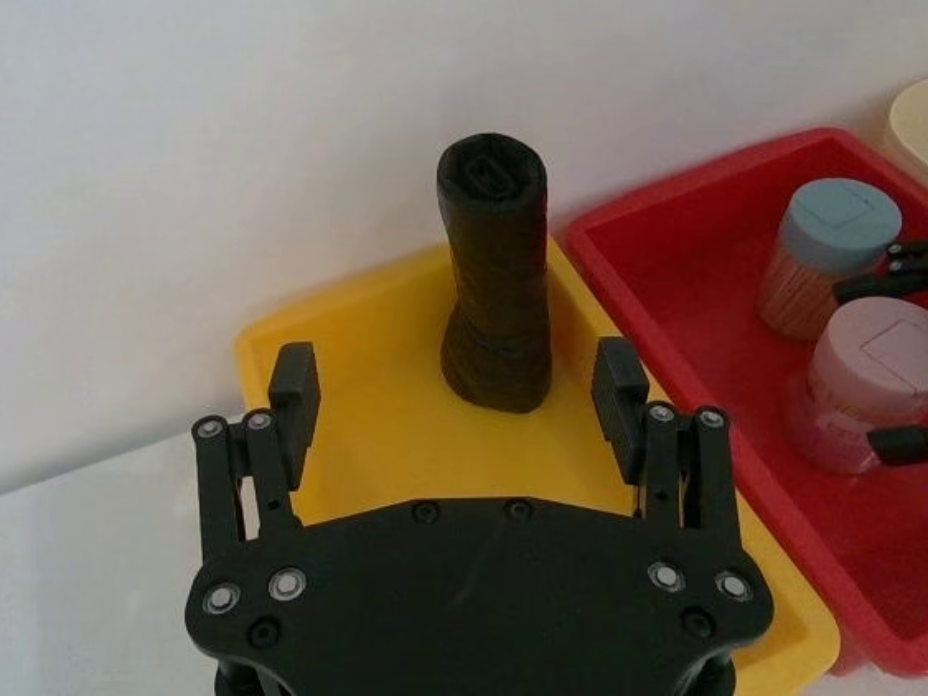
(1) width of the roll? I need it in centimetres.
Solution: 4.0 centimeters
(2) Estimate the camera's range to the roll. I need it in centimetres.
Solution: 27.8 centimeters
